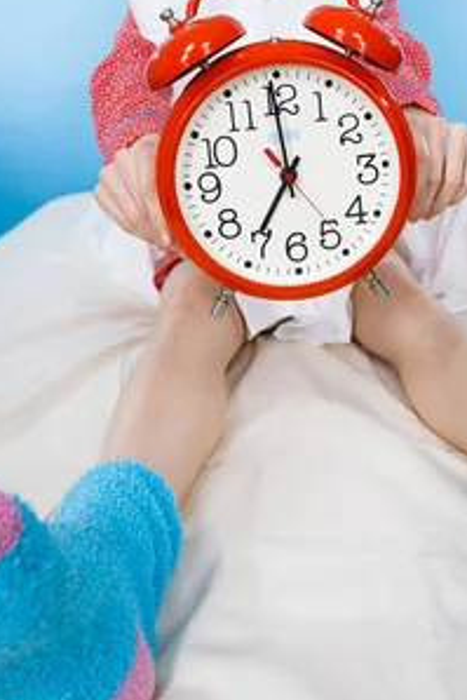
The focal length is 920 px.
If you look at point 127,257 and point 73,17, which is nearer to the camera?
point 127,257

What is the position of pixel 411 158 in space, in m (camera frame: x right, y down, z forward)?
(0.15, -0.16, 0.77)

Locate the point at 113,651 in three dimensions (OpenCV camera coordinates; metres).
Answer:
(-0.07, 0.19, 0.62)

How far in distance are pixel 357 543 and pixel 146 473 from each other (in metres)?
0.19

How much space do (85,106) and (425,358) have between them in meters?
1.76

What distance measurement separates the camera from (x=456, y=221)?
1359 mm

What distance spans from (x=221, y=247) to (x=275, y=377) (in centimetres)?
32

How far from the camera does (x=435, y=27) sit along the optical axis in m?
2.39

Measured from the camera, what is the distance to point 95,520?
2.28ft

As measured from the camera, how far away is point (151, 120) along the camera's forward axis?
96 cm

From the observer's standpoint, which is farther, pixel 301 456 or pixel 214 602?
pixel 301 456

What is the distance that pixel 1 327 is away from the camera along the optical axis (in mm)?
1323

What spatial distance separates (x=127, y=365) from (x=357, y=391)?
1.00 ft

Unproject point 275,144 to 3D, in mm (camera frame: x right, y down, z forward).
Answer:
(36, -179, 786)

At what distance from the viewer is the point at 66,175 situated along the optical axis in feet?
8.43

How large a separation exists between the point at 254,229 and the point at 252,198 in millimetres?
28

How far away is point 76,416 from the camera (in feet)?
3.56

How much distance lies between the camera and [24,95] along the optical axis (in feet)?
8.14

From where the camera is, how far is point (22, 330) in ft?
4.28

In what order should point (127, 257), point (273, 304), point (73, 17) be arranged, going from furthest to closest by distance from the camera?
point (73, 17), point (127, 257), point (273, 304)

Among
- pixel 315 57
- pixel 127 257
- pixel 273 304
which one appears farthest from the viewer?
pixel 127 257

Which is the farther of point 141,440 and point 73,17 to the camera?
point 73,17

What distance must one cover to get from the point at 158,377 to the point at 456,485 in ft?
1.00
